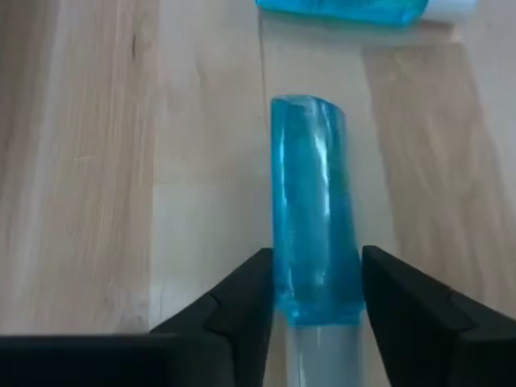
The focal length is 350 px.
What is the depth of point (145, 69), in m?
0.123
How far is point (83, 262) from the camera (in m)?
0.105
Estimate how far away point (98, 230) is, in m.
0.108
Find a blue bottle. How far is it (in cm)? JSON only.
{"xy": [310, 204], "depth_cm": 9.7}
